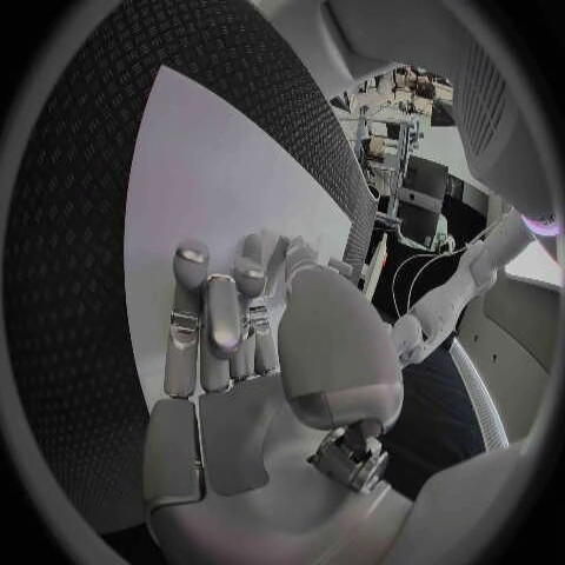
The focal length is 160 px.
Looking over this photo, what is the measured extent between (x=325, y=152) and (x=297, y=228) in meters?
0.103

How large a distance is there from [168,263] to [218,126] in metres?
0.082

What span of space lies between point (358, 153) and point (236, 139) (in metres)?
1.337

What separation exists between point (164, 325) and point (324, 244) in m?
0.237

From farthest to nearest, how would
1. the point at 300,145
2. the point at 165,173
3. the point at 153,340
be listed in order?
the point at 300,145
the point at 153,340
the point at 165,173

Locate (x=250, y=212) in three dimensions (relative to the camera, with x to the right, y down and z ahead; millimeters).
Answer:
(-24, -48, 129)

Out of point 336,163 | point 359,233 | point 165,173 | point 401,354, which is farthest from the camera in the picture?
point 359,233

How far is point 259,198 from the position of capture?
13.1cm

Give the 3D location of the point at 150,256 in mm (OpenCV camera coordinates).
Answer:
(-80, -13, 79)

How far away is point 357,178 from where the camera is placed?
0.309m

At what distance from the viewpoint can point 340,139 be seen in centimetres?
20.8

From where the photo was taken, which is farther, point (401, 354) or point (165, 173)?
point (401, 354)

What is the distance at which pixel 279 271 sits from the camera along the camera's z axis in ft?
0.544

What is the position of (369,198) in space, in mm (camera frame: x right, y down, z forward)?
(292, -217, 434)

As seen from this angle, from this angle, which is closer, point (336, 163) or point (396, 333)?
point (336, 163)

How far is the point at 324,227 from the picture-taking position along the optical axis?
240mm

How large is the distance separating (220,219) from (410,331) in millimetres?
435

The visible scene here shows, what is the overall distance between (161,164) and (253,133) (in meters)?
0.073

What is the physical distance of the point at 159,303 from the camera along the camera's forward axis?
0.297ft

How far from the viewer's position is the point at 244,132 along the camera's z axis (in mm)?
99

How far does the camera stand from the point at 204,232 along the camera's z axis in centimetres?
10.3

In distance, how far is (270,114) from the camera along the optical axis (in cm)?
10.9

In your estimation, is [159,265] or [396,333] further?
[396,333]
